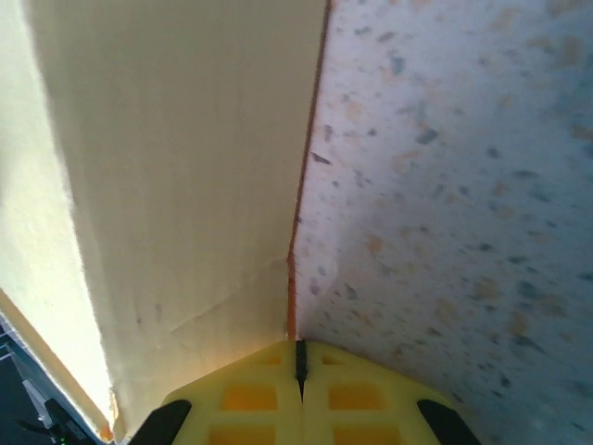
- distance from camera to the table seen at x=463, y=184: 0.055 m
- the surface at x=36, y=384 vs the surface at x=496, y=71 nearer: the surface at x=496, y=71
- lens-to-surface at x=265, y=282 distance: 0.081 m
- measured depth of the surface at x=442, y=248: 0.061 m
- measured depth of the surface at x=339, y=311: 0.081 m
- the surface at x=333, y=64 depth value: 0.061 m
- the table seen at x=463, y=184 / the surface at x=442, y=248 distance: 0.012 m
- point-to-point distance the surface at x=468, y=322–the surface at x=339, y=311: 0.028 m
